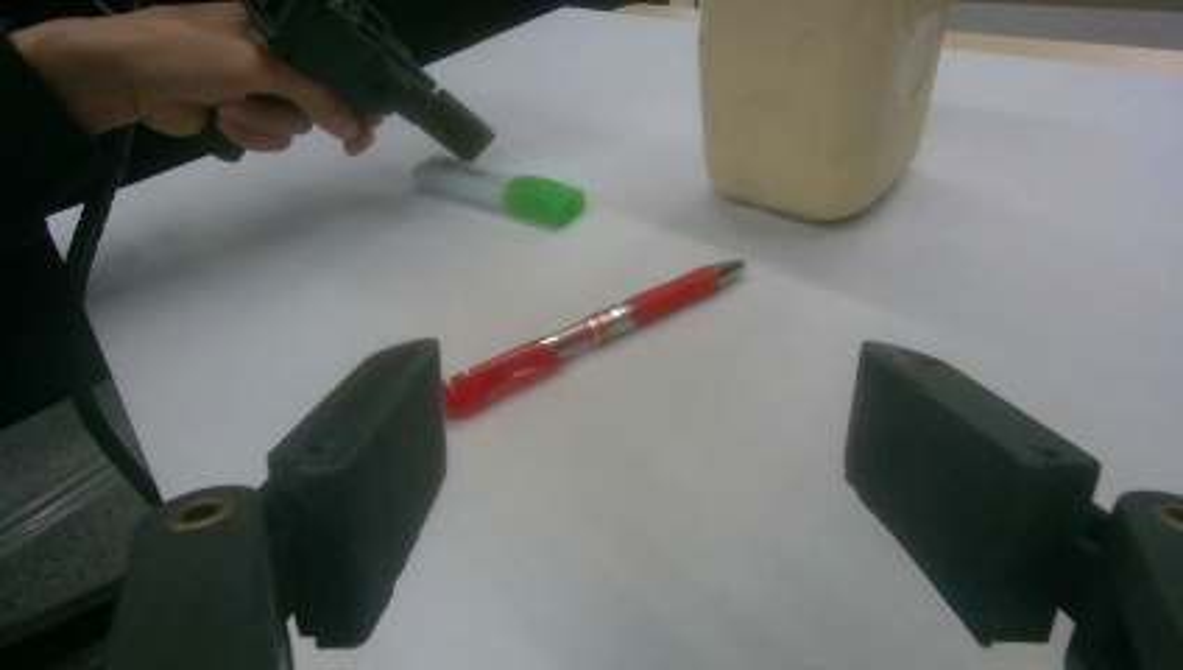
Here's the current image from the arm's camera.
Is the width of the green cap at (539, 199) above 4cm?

No

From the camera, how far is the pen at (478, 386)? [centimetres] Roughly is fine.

It's about 22cm away.

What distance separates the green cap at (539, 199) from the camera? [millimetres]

I'd say 316mm.

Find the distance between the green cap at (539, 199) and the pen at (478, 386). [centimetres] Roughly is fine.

They're about 13cm apart.

